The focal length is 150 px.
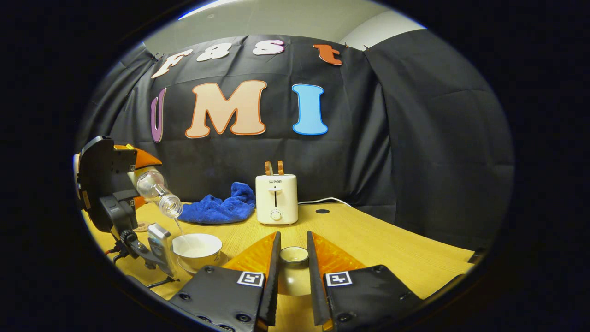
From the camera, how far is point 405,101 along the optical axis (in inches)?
21.02

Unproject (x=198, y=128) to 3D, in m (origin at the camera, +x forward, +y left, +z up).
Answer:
(0.560, 0.454, 0.216)

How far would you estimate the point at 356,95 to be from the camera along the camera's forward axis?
68.0 cm

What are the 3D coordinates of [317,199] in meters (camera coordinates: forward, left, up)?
(0.702, -0.106, -0.167)

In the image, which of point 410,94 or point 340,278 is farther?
point 410,94

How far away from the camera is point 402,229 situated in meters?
0.298

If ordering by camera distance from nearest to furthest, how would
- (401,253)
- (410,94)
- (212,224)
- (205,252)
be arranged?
(205,252) < (401,253) < (212,224) < (410,94)

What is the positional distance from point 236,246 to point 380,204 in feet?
2.291

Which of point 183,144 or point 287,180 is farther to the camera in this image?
point 183,144

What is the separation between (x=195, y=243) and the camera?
6.97 inches

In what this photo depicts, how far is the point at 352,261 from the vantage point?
81 millimetres

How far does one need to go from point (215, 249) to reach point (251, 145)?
532 millimetres

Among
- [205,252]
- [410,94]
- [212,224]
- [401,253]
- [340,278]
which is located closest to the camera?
[340,278]

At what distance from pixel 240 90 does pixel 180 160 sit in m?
0.483

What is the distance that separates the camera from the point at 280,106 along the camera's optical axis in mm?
633

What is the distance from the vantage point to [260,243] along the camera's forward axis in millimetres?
115

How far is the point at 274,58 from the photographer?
619 millimetres

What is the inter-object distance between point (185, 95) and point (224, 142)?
0.402 meters

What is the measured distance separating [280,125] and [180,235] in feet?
2.019

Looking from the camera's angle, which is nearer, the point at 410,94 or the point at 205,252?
the point at 205,252

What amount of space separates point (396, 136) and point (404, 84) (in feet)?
1.202

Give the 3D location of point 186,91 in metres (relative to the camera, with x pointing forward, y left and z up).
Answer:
(0.514, 0.573, 0.463)

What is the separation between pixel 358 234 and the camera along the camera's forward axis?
33.0cm
